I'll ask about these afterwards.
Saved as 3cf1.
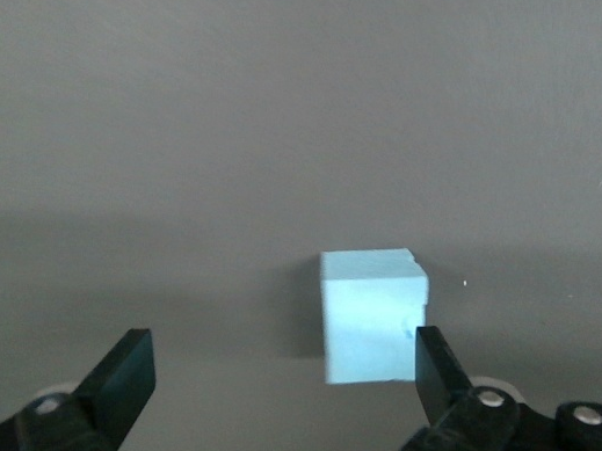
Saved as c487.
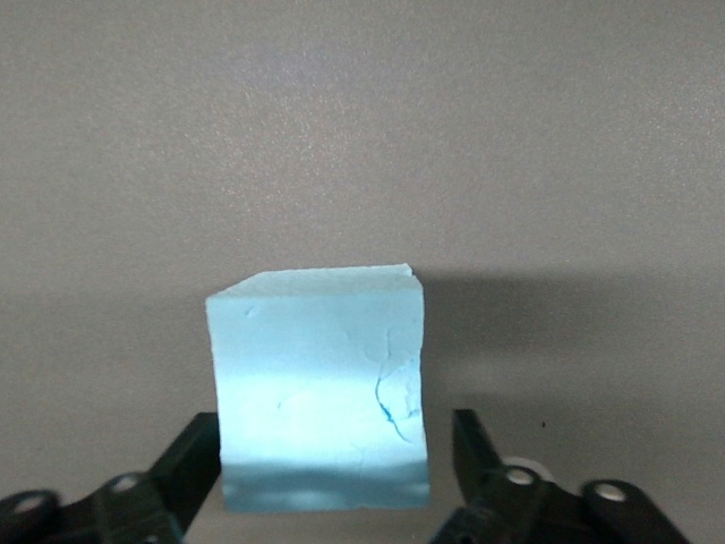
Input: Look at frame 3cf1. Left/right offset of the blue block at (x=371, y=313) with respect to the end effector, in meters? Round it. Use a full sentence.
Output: The arm's lateral step to align the jaws with the blue block at (x=371, y=313) is 0.04 m right.
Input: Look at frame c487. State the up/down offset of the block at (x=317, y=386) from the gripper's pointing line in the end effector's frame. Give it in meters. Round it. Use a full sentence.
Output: In the wrist camera image, the vertical offset of the block at (x=317, y=386) from the gripper's pointing line is 0.04 m up.
